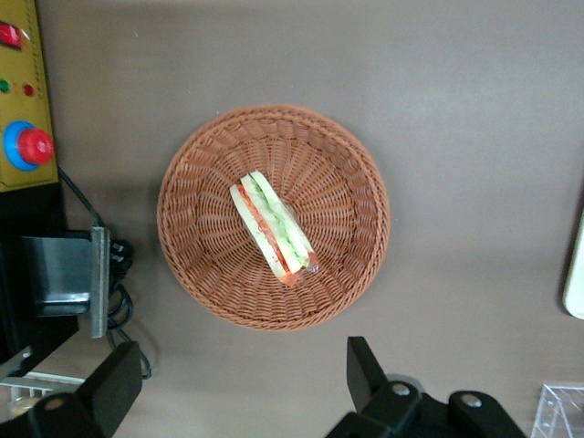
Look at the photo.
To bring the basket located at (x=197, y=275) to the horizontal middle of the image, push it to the right.
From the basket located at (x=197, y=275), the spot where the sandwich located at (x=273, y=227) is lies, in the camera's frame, 4.3 in right, 2.6 in up and 3.1 in back.
